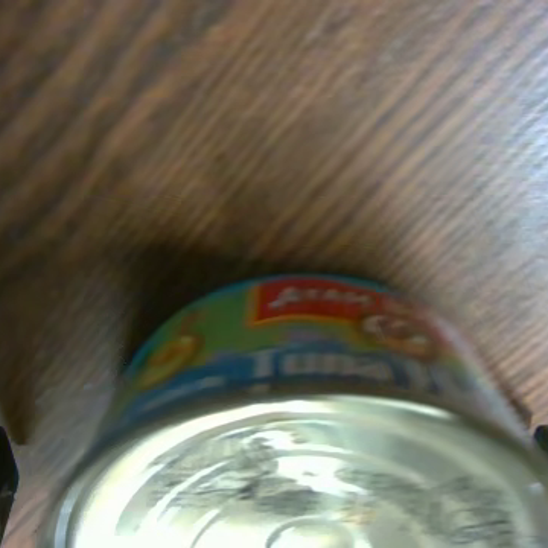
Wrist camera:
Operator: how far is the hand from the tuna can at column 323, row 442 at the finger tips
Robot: about 36 millimeters
